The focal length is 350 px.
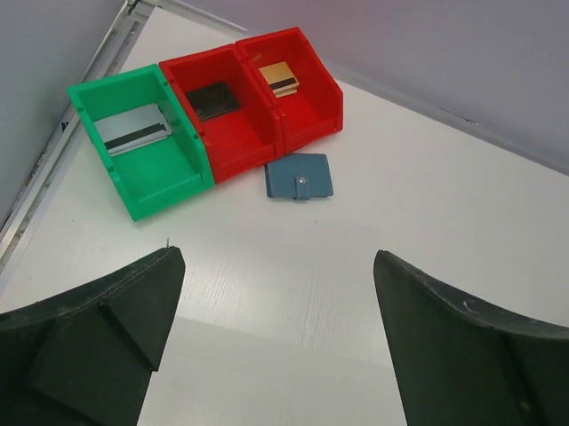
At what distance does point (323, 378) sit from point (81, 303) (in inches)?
18.24

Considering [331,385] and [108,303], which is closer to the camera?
[108,303]

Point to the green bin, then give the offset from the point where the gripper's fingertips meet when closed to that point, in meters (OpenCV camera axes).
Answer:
[169,190], offset (-0.155, -0.051, 0.316)

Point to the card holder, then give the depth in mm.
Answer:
[298,177], 551 mm

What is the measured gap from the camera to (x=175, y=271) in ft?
0.46

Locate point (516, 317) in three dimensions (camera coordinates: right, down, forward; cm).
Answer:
(5.2, 2.3, 7.9)

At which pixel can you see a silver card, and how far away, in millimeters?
[134,130], 515 millimeters

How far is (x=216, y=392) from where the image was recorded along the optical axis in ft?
1.46

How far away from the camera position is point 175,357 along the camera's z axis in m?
0.44

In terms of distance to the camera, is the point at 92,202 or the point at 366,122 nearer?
the point at 92,202

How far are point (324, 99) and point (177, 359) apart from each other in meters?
0.46

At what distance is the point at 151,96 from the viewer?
518mm

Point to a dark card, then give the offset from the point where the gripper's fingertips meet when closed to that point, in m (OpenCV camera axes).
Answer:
(213, 98), offset (-0.117, -0.208, 0.418)

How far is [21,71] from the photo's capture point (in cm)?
41.2

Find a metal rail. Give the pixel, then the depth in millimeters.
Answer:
[54,177], 481 millimeters

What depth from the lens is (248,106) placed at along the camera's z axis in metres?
0.56

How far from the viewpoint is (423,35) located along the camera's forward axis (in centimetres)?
57.1

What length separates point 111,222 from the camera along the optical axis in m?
0.47

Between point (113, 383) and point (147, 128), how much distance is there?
493 mm

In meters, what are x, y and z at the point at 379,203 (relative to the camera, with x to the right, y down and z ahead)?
(0.157, -0.022, 0.602)

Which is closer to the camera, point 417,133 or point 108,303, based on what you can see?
point 108,303

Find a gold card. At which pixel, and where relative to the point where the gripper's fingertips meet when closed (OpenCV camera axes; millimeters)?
[279,78], offset (-11, -260, 462)
